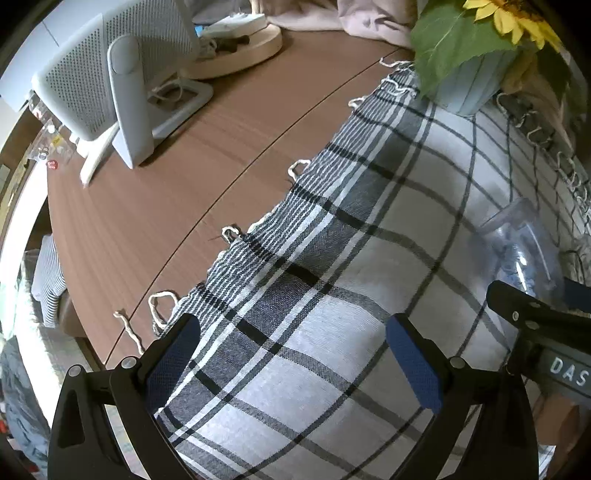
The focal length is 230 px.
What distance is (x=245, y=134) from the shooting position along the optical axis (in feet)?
0.667

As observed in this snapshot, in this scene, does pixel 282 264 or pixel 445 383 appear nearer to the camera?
pixel 445 383

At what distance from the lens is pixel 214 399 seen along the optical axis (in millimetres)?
137

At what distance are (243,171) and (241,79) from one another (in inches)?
6.64

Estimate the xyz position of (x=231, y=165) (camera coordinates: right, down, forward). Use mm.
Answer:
(-56, -79, 194)

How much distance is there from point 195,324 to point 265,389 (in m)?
0.080

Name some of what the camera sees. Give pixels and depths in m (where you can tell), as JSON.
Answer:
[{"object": "white stand", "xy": [122, 89]}, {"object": "wooden table", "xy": [185, 177], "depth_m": 0.197}]

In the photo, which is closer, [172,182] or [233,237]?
[233,237]

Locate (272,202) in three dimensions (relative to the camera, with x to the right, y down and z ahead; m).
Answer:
(-0.016, -0.039, 0.179)

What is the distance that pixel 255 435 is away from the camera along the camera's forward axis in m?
0.127

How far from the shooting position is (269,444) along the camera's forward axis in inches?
4.88

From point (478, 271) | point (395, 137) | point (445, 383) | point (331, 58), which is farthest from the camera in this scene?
point (331, 58)

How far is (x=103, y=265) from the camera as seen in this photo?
18.2 centimetres

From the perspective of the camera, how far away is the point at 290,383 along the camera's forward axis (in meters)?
0.137

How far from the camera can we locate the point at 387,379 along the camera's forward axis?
0.430ft

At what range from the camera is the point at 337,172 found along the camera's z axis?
175 mm

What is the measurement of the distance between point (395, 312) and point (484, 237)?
113 mm
